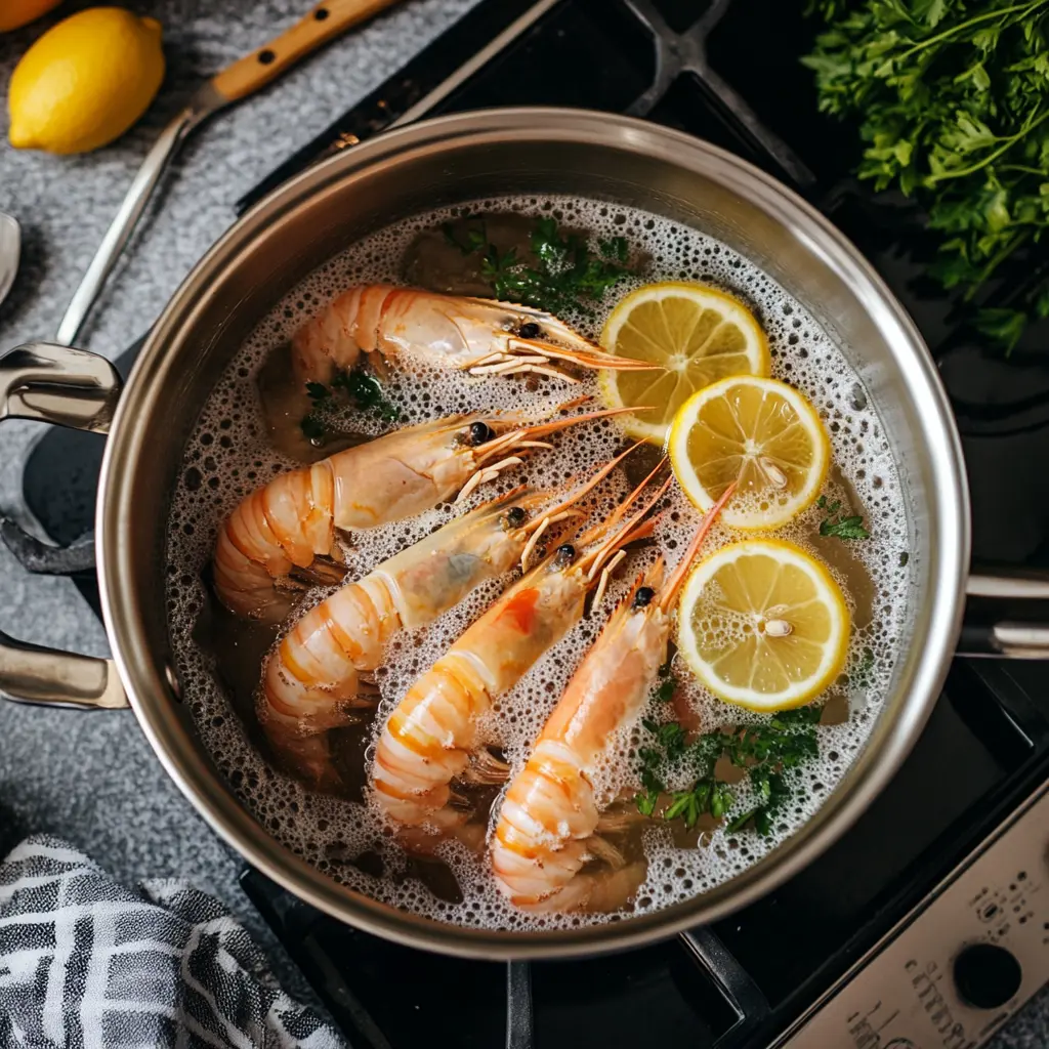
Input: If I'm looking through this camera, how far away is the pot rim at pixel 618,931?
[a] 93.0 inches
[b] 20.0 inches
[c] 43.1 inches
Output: b
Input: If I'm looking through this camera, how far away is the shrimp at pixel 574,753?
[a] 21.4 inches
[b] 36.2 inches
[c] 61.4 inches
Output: a
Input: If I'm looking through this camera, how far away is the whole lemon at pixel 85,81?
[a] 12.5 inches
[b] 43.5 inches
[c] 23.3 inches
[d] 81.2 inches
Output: c
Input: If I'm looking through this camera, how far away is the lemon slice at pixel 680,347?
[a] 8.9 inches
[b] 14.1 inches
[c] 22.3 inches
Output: c
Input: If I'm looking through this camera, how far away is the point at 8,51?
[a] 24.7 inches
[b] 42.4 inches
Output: a
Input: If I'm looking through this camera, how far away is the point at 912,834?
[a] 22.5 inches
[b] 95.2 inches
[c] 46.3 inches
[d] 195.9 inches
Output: a
